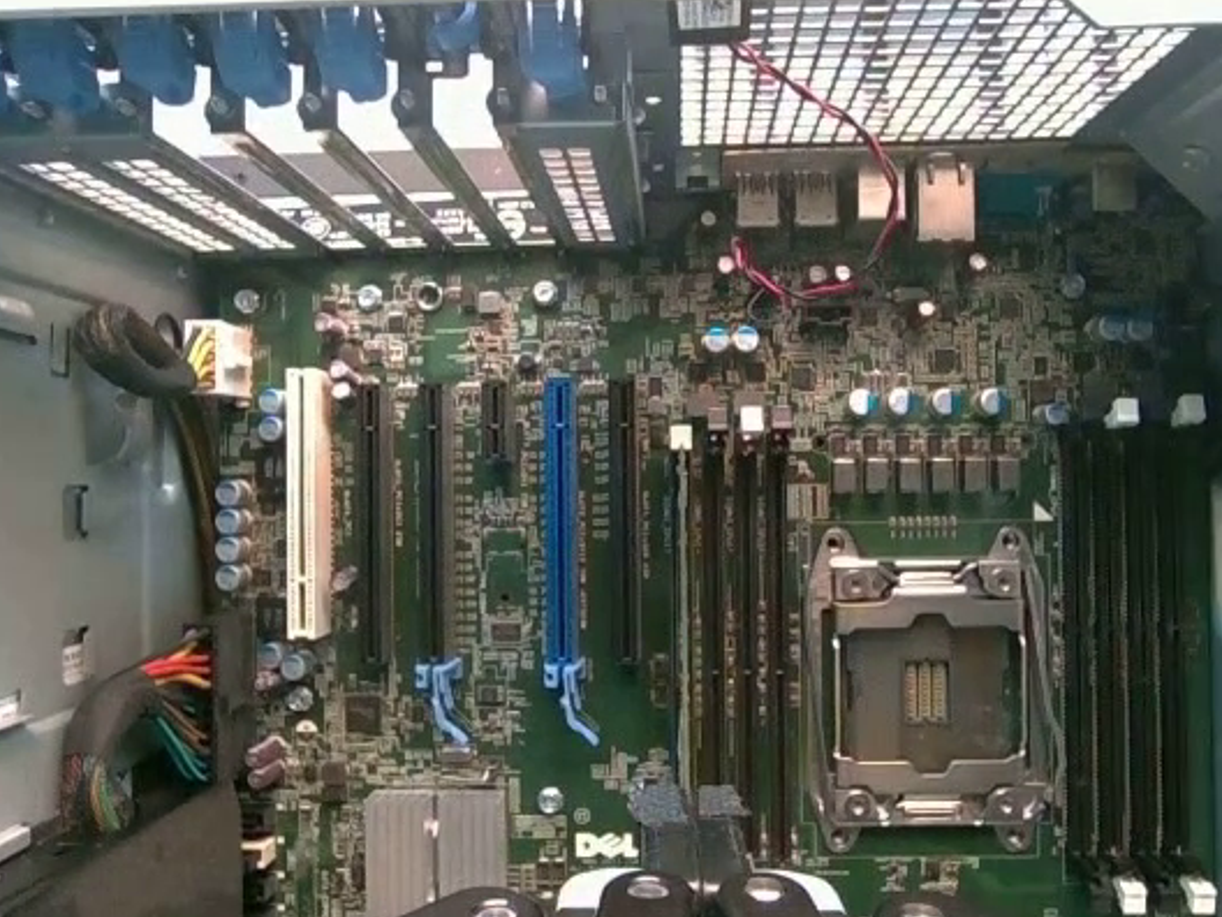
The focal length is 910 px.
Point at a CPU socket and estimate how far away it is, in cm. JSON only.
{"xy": [931, 723], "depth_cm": 29.3}
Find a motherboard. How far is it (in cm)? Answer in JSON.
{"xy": [838, 566], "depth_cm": 29.6}
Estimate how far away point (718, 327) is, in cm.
30.1
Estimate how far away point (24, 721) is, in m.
0.22
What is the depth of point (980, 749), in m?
0.29
